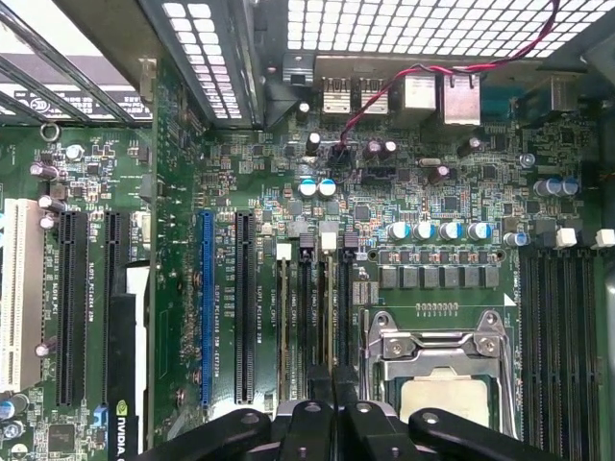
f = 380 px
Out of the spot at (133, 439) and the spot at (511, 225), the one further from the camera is the spot at (511, 225).
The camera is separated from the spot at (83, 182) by 0.185 meters.
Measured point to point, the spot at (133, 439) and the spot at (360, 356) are 0.108 meters apart.
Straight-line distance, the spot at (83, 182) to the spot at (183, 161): 0.075 meters.
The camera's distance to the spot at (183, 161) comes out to 0.143 meters.
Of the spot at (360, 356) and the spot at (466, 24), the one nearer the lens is the spot at (466, 24).
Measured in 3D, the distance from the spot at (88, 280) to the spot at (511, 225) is 0.212 meters.
